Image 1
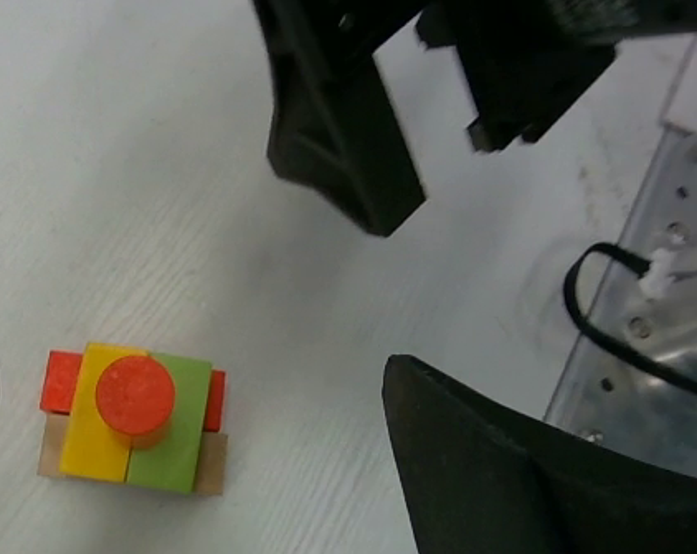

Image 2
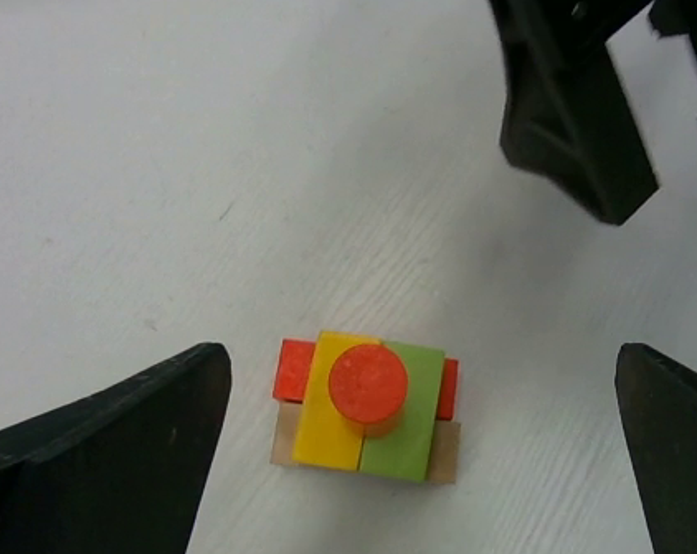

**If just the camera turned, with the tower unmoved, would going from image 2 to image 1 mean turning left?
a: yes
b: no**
b: no

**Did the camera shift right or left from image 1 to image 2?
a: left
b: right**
a: left

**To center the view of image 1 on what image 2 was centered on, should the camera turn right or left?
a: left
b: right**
a: left

